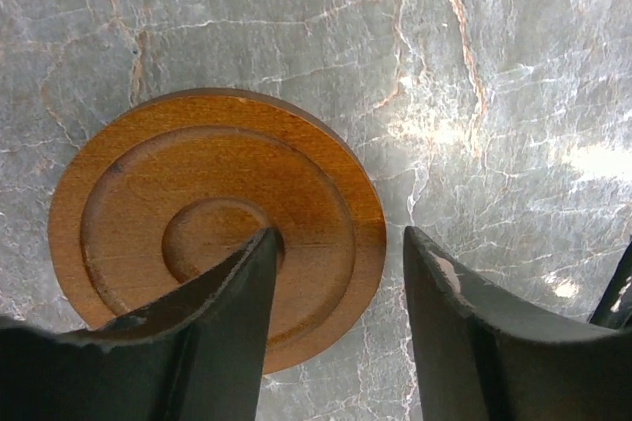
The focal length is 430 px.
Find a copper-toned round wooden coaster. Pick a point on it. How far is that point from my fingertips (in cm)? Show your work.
Where the fingertips would meet: at (338, 236), depth ≈ 14.9 cm
Copper-toned round wooden coaster: at (217, 163), depth ≈ 13.4 cm
Ahead = object depth - fingertip depth = 13.4 - 14.9 = -1.5 cm
Right of the fingertips ≈ -3.7 cm
Down from the fingertips ≈ -2.4 cm
Distance = sqrt(ahead^2 + right^2 + down^2) = sqrt((-1.5)^2 + (-3.7)^2 + (-2.4)^2) = 4.7 cm
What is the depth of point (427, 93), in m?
0.14
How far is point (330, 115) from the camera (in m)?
0.14
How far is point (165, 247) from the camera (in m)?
0.14
